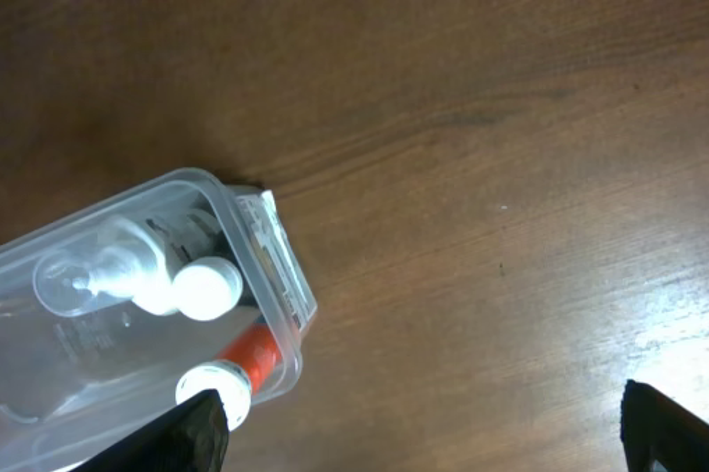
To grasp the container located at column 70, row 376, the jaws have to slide left.
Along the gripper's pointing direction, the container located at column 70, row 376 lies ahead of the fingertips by 21.7 cm.
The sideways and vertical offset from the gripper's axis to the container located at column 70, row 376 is 27.7 cm left and 17.7 cm down.
